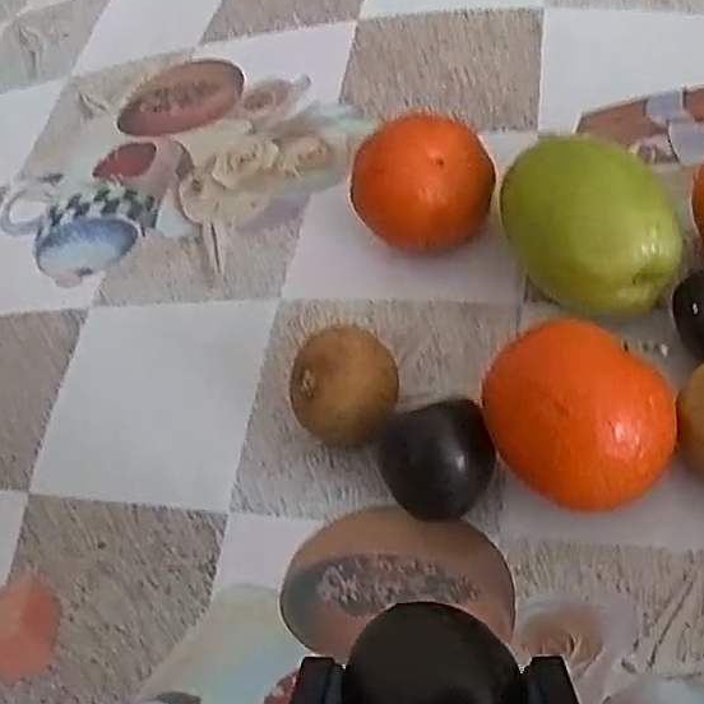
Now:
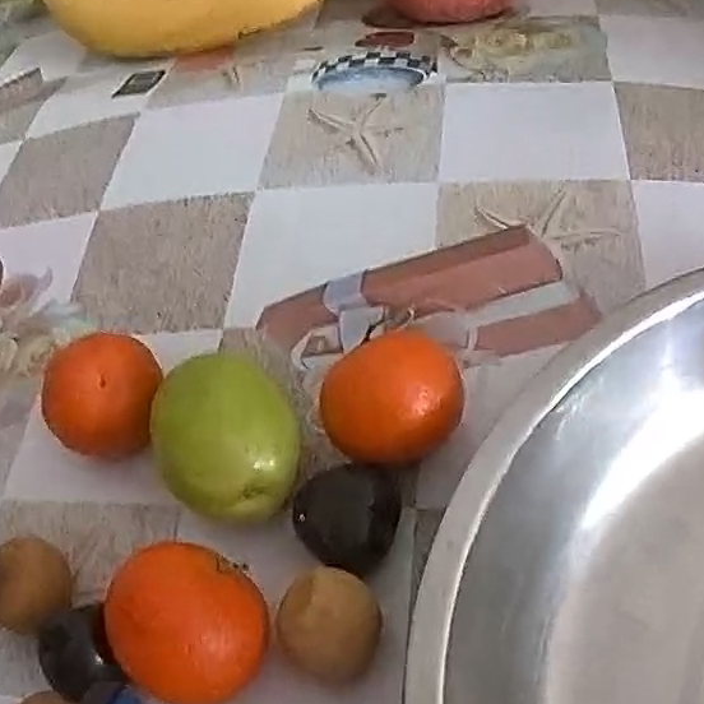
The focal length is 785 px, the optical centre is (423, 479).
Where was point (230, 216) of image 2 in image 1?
[521, 28]
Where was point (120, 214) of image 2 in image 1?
[386, 23]
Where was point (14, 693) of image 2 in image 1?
[314, 515]
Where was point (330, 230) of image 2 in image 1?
[637, 49]
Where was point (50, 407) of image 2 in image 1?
[363, 191]
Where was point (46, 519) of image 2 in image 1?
[346, 319]
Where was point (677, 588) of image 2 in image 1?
out of view
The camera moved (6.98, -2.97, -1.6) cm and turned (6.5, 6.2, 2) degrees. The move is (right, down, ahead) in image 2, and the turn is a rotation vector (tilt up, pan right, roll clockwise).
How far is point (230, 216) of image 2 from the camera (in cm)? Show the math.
Match in image 1: (521, 28)
Lens distortion: too large to triangulate
Estimated depth ≈ 26.1 cm
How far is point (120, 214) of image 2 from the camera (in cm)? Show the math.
Match in image 1: (386, 23)
Lens distortion: too large to triangulate
Estimated depth ≈ 27.0 cm
